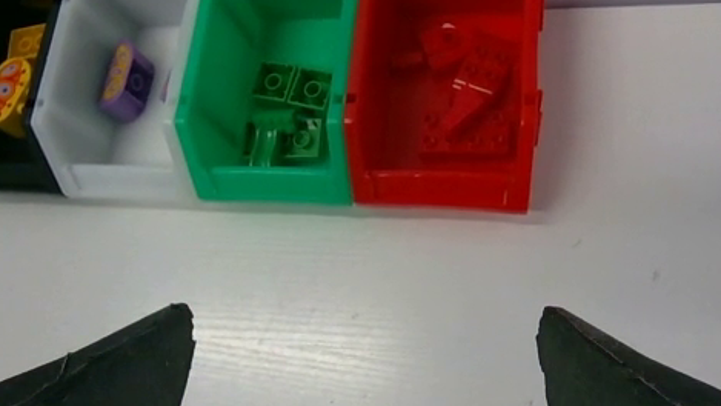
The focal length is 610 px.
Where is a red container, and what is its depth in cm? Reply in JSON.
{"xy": [441, 114], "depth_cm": 44.2}
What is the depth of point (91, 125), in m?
0.49
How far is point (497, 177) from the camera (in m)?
0.39
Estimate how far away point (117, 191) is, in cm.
46.8
